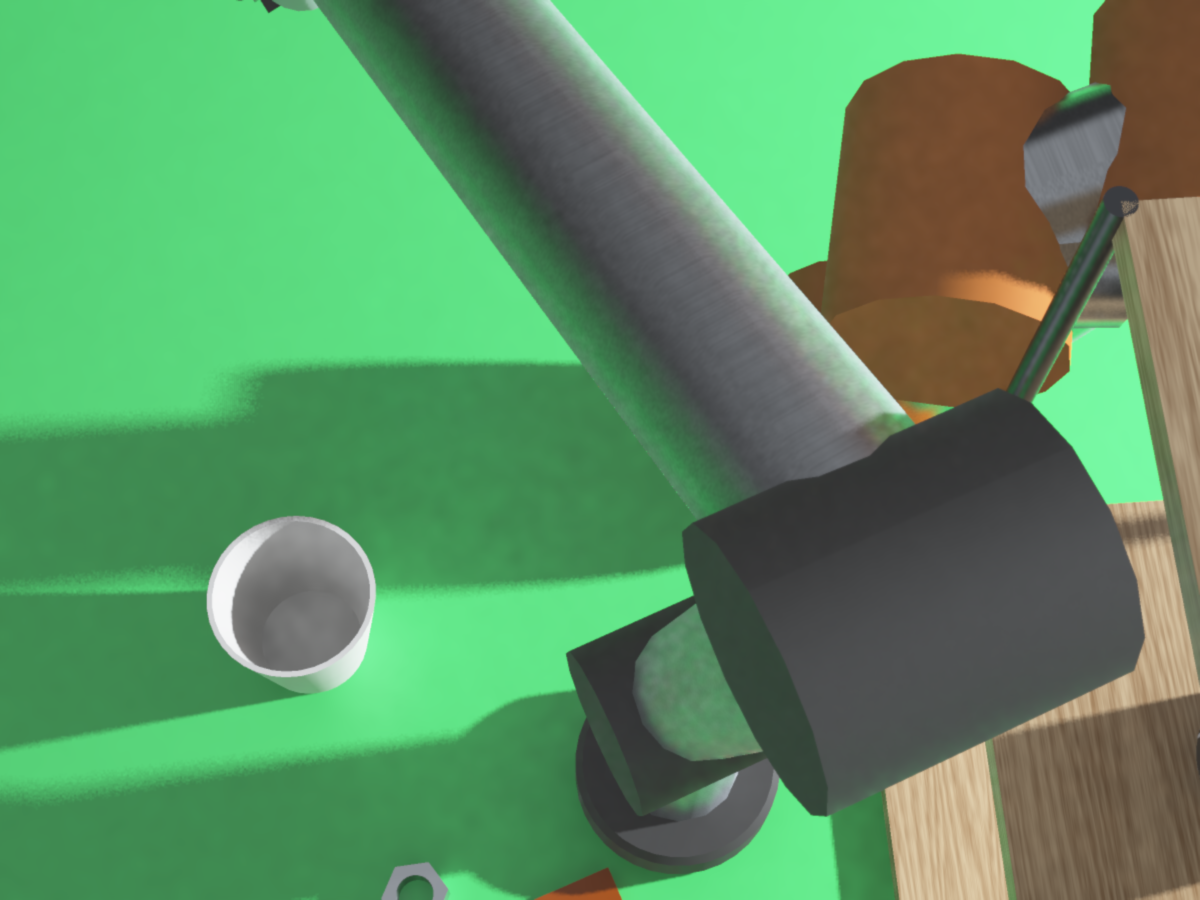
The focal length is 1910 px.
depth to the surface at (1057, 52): 1274 mm
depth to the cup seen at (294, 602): 1123 mm
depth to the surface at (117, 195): 1229 mm
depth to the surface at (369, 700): 1105 mm
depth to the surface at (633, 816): 1046 mm
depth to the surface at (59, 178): 1233 mm
